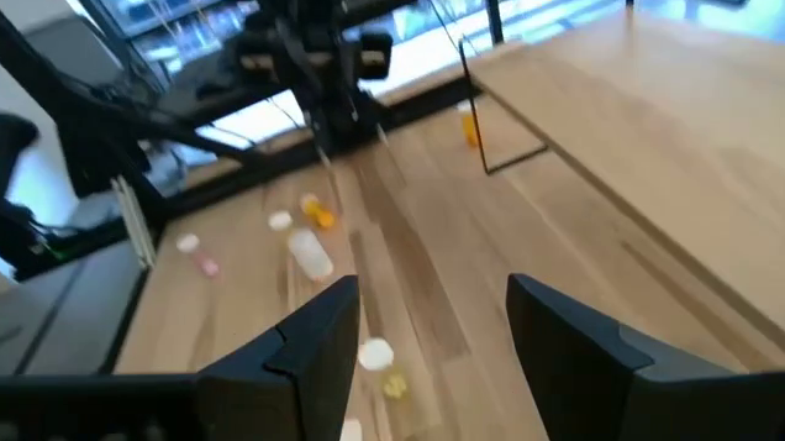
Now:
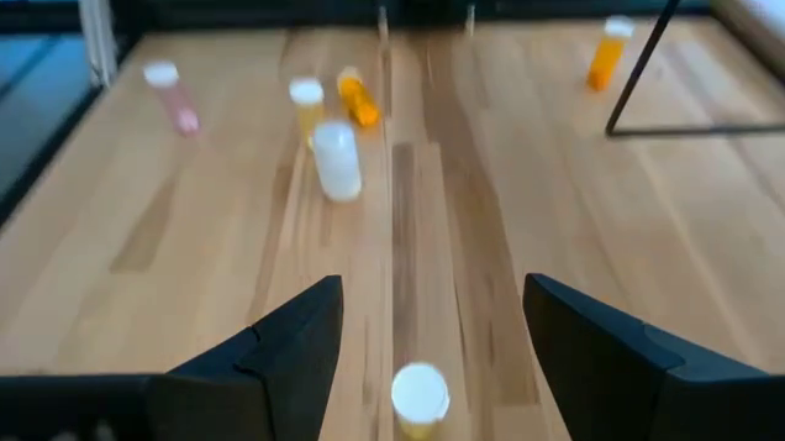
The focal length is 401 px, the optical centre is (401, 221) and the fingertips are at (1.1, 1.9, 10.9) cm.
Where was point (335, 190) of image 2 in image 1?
[315, 273]
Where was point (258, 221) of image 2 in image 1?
[273, 312]
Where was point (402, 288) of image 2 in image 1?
[373, 318]
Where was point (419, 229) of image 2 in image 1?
[376, 280]
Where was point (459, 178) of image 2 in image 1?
[396, 240]
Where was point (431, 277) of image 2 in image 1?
[389, 305]
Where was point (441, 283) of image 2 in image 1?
[397, 307]
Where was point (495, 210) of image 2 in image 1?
[424, 251]
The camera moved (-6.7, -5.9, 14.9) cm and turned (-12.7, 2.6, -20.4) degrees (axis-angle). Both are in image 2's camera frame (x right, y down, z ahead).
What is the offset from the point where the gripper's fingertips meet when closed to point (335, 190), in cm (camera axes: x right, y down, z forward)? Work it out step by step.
In image 1: (315, 273)
Lens distortion: small
Corrected for the turn = (315, 273) rotated by (12.7, -2.6, 20.4) degrees = (299, 149)
Disparity in y = 149 − 190 = -41 px
Pixels from centre = 149 − 221 = -72 px
Depth = (focal length × move down − pixels from centre × move ahead) ÷ disparity = (401 × (-5.9) − (-72) × 14.9) ÷ (-41) = (-2365.9 − (-1072.8)) ÷ (-41) = -1293.1 ÷ (-41) = 31.5 cm
Right of the camera = (x − centre x) × depth ÷ focal length = (335 − 401) × 31.5 ÷ 401 = -5.2 cm
Down from the camera = (y − centre y) × depth ÷ focal length = (190 − 221) × 31.5 ÷ 401 = -2.4 cm
From the fingertips = (right, down, depth) − fingertips = (-5.2, -2.4, 31.5) − (1.1, 1.9, 10.9) = (-6.3, -4.3, 20.6) cm
If I closed now, would that point be between the fingertips? no
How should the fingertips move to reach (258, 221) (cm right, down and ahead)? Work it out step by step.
In image 1: (273, 312)
Lens distortion: small
Corrected for the turn = (273, 312) rotated by (12.7, -2.6, 20.4) degrees = (246, 171)
Disparity in y = 171 − 221 = -50 px
Pixels from centre = 171 − 221 = -50 px
Depth = (focal length × move down − pixels from centre × move ahead) ÷ disparity = (401 × (-5.9) − (-50) × 14.9) ÷ (-50) = (-2365.9 − (-745)) ÷ (-50) = -1620.9 ÷ (-50) = 32.4 cm
Right of the camera = (x − centre x) × depth ÷ focal length = (258 − 401) × 32.4 ÷ 401 = -11.6 cm
Down from the camera = (y − centre y) × depth ÷ focal length = (221 − 221) × 32.4 ÷ 401 = 0.0 cm
From the fingertips = (right, down, depth) − fingertips = (-11.6, 0.0, 32.4) − (1.1, 1.9, 10.9) = (-12.7, -1.9, 21.5) cm
If I closed now, would that point be between the fingertips? no
